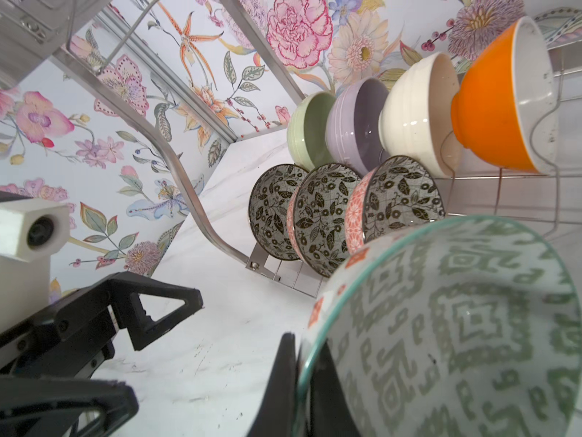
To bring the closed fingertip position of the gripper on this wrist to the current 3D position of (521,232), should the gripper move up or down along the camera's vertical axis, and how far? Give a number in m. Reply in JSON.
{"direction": "up", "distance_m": 0.041}

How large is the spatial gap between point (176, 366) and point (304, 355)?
46.7 centimetres

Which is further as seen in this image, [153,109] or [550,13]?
[153,109]

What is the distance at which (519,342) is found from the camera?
0.359 feet

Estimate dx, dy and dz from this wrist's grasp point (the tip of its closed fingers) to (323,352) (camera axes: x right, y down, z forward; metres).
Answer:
(0.008, -0.005, -0.016)

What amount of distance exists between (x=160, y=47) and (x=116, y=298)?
2.275 ft

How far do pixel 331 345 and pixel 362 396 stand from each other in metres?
0.031

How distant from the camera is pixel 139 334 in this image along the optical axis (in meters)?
0.230

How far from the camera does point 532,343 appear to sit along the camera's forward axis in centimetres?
10.6

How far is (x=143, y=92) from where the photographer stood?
0.702 metres

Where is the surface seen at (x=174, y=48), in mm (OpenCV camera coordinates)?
(-307, -422, 641)

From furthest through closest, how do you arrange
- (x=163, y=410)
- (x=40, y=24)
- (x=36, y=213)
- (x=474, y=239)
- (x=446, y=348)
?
(x=163, y=410) > (x=40, y=24) > (x=36, y=213) > (x=446, y=348) > (x=474, y=239)

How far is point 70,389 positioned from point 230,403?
26.5 centimetres

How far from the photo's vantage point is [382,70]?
1.481 feet

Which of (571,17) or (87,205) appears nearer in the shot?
(571,17)

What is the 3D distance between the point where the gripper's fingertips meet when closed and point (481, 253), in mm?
86

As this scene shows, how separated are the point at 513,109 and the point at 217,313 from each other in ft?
1.518

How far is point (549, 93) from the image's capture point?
0.218 metres

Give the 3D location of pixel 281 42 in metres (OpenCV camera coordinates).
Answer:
(-0.019, -0.348, 0.499)

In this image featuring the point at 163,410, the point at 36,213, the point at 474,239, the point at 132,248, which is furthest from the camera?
the point at 132,248

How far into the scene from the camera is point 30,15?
0.608 feet

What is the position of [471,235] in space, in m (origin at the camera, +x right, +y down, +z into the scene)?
(0.072, 0.006, 0.094)

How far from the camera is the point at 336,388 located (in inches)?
2.68

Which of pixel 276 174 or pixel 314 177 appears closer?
pixel 314 177

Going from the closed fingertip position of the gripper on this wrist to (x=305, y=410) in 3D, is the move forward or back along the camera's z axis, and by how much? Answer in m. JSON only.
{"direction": "back", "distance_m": 0.028}

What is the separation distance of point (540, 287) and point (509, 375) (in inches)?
1.75

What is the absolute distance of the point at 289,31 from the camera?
47.3cm
